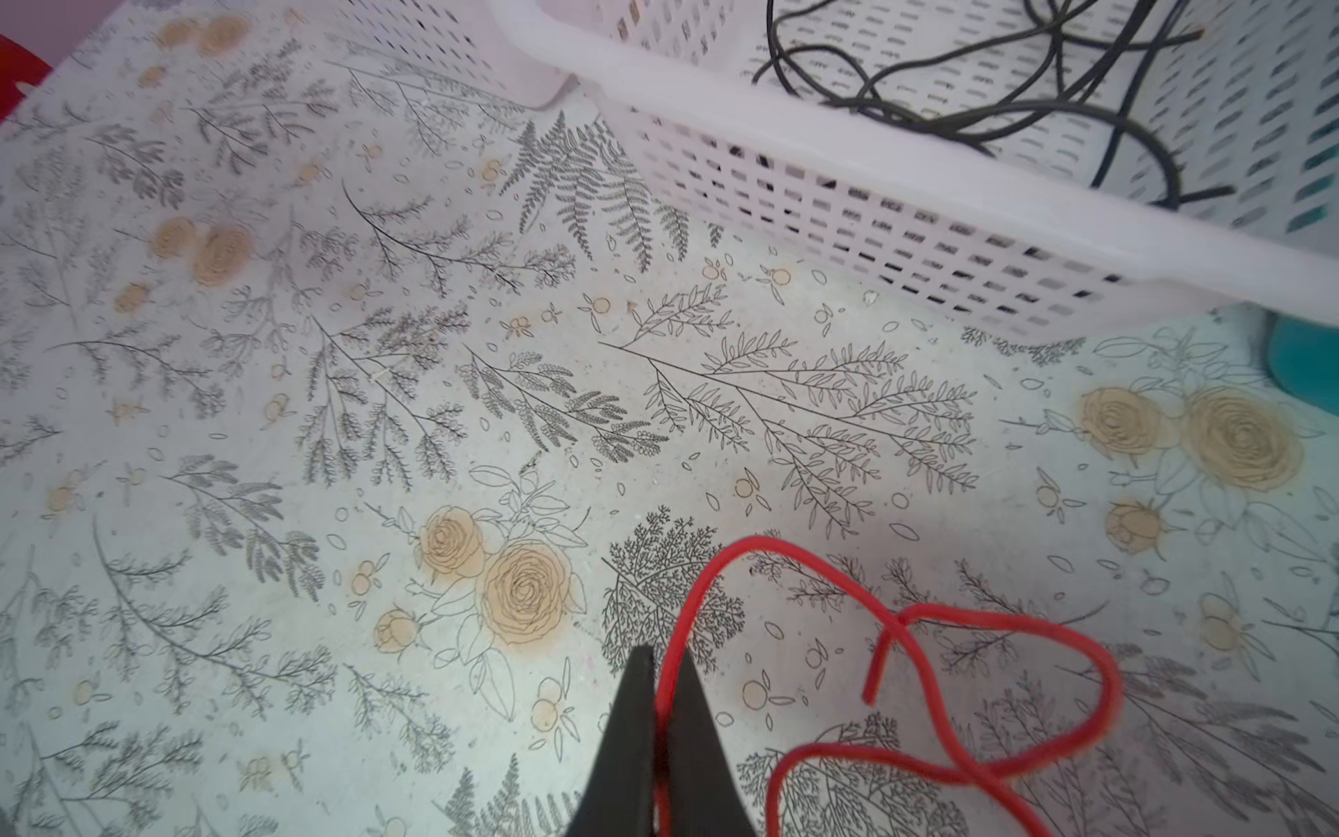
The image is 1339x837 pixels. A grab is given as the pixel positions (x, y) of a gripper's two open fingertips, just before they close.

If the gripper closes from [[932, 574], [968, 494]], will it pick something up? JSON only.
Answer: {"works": false, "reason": "misses"}

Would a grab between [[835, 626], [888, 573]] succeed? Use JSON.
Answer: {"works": true}

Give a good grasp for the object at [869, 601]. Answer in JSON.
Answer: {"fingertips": [[829, 619], [868, 557]]}

